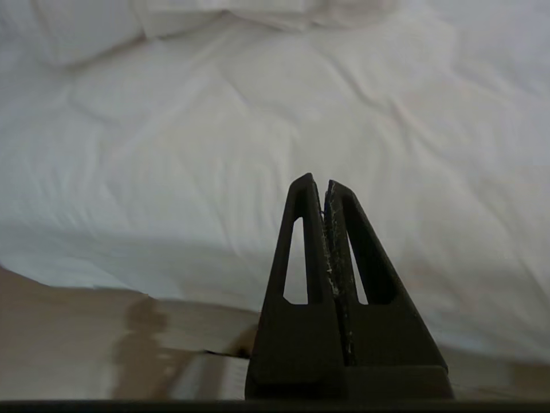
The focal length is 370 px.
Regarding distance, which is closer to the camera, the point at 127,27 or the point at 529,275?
the point at 529,275

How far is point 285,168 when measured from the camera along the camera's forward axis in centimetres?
38.9

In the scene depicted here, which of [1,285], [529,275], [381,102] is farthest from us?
[1,285]

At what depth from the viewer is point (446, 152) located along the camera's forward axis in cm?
31.4

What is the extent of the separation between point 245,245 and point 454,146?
0.227 metres

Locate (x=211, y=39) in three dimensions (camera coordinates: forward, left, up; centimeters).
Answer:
(52.9, 8.9, 23.4)

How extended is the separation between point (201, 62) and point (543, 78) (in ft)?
1.322

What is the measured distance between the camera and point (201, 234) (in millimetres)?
426

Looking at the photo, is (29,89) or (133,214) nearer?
(133,214)

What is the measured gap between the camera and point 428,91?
35.4 cm

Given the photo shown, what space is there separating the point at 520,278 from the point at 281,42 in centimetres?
37.7

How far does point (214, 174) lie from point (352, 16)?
0.799 feet

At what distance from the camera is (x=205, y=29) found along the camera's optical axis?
0.547 metres

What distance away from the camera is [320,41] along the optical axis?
1.456 ft

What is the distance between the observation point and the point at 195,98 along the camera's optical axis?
0.486 meters

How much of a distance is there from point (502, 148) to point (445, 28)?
16.5 cm

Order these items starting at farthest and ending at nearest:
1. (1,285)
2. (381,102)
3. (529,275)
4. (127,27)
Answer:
(1,285) → (127,27) → (381,102) → (529,275)

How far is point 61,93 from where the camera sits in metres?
0.639

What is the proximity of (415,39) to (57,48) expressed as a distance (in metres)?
0.515

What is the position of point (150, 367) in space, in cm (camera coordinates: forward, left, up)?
(100.1, 33.1, -42.9)

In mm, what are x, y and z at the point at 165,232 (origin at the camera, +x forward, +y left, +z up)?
(453, 131, -32)

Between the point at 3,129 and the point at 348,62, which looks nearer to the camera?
the point at 348,62

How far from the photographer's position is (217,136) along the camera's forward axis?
0.442 meters
